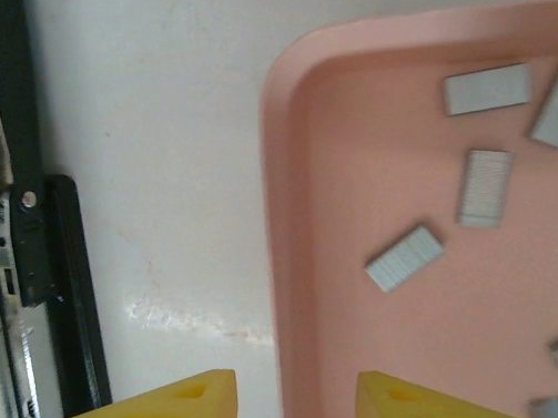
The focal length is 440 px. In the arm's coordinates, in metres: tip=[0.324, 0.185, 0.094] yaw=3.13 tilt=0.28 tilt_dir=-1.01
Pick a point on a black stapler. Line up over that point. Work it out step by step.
Black stapler: at (4, 191)
Where the gripper would land: (326, 274)
Gap right in the image ≈ -0.114 m
Gap up in the image ≈ 0.033 m
Image right, in the arm's axes = (cos(yaw), sin(yaw)) = (cos(3.13), sin(3.13)) = (-1.000, 0.012)
Image up, in the arm's axes = (-sin(yaw), cos(yaw)) = (-0.012, -1.000)
Move = gap right * image right + gap up * image up = -0.114 * (-1.000, 0.012) + 0.033 * (-0.012, -1.000) = (0.114, -0.034) m
New position = tip + move = (0.324, 0.185) + (0.114, -0.034) = (0.438, 0.151) m
Length of the move = sqrt(0.114^2 + (-0.034)^2) = 0.119 m
Lined up to begin with (within 0.02 m)? 0.119 >= 0.02, so no
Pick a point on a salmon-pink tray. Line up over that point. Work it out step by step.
Salmon-pink tray: at (282, 246)
Where the gripper would land: (326, 274)
Gap right in the image ≈ -0.010 m
Gap up in the image ≈ 0.021 m
Image right, in the arm's axes = (cos(yaw), sin(yaw)) = (cos(3.13), sin(3.13)) = (-1.000, 0.012)
Image up, in the arm's axes = (-sin(yaw), cos(yaw)) = (-0.012, -1.000)
Move = gap right * image right + gap up * image up = -0.010 * (-1.000, 0.012) + 0.021 * (-0.012, -1.000) = (0.010, -0.021) m
New position = tip + move = (0.324, 0.185) + (0.010, -0.021) = (0.334, 0.164) m
Length of the move = sqrt(0.010^2 + (-0.021)^2) = 0.023 m
Lined up to begin with (within 0.02 m)? 0.023 >= 0.02, so no
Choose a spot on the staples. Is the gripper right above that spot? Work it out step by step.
Staples: at (404, 258)
Where the gripper would land: (326, 274)
Gap right in the image ≈ 0.029 m
Gap up in the image ≈ 0.009 m
Image right, in the arm's axes = (cos(yaw), sin(yaw)) = (cos(3.13), sin(3.13)) = (-1.000, 0.012)
Image up, in the arm's axes = (-sin(yaw), cos(yaw)) = (-0.012, -1.000)
Move = gap right * image right + gap up * image up = 0.029 * (-1.000, 0.012) + 0.009 * (-0.012, -1.000) = (-0.029, -0.009) m
New position = tip + move = (0.324, 0.185) + (-0.029, -0.009) = (0.295, 0.176) m
Length of the move = sqrt((-0.029)^2 + (-0.009)^2) = 0.030 m
Lined up (within 0.02 m)? 0.030 >= 0.02, so no
